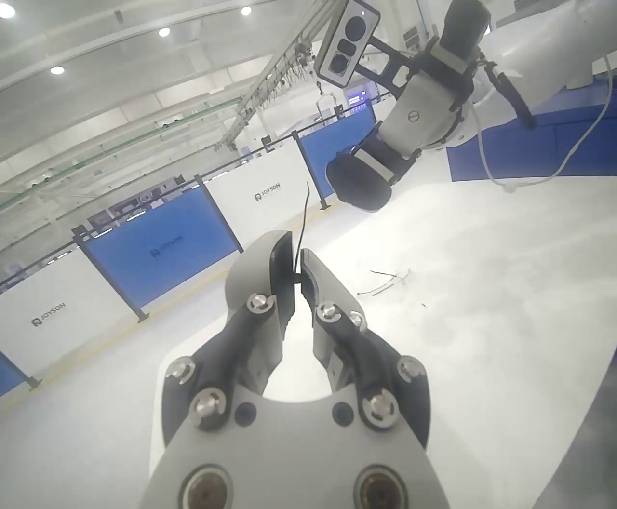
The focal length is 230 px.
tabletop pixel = (482, 337)
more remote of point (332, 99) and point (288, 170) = point (332, 99)
